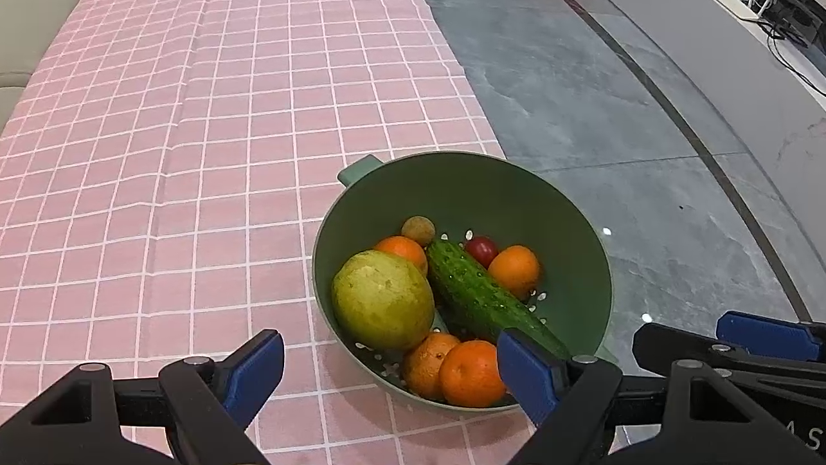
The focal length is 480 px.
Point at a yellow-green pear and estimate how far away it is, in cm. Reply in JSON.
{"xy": [381, 299], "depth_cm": 28.0}
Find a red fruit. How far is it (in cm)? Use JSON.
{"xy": [481, 249], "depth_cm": 37.1}
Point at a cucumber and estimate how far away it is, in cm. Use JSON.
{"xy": [484, 296], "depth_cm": 30.8}
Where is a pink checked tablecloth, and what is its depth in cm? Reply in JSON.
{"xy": [194, 116], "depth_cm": 49.0}
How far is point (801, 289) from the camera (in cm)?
85.9
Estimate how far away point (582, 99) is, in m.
1.22
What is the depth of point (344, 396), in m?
0.32
